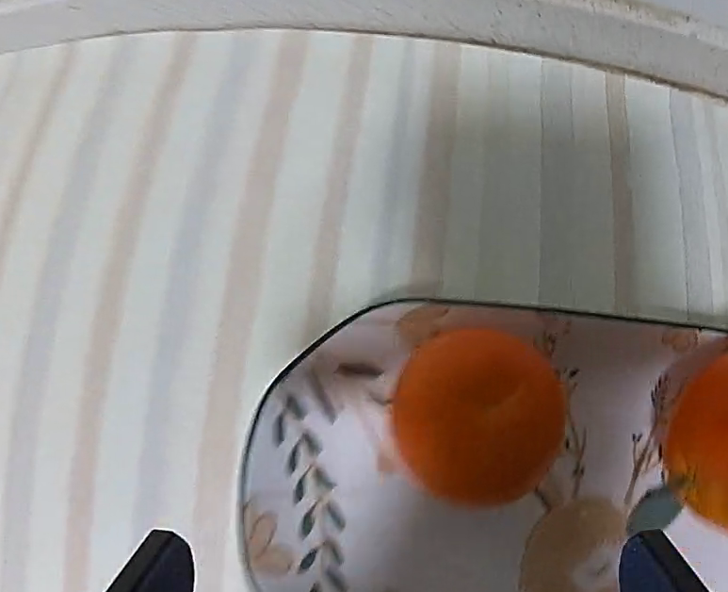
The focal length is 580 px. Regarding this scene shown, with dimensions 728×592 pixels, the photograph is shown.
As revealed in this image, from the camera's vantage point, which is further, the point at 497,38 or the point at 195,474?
the point at 497,38

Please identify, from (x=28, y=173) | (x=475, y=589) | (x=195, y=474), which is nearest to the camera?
(x=475, y=589)

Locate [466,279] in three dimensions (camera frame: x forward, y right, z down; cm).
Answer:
(25.4, 4.5, -0.8)

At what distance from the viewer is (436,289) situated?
0.25 meters

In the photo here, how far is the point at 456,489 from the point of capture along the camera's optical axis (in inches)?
7.24

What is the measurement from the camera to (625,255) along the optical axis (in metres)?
0.26

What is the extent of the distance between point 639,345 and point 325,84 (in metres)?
0.20

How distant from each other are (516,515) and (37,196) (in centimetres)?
28.4

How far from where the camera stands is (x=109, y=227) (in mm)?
266

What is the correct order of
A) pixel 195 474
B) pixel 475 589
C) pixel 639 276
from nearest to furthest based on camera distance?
pixel 475 589
pixel 195 474
pixel 639 276

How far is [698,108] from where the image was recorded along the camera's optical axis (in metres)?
0.28

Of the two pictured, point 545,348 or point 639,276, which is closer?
point 545,348

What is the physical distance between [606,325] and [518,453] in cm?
7.4

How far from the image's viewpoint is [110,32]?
0.974ft

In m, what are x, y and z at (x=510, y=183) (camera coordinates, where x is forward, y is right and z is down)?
(0.268, 0.070, -0.055)

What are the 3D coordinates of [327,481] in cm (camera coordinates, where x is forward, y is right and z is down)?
(21.9, -1.5, 7.3)

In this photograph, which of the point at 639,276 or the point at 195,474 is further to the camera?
the point at 639,276

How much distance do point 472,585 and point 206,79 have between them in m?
0.28

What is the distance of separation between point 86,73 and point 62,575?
270 mm

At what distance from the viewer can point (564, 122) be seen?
0.28 m

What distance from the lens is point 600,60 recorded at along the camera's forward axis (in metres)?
0.29

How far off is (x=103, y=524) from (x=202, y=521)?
0.05 m

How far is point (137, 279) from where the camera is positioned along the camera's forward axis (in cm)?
25.8
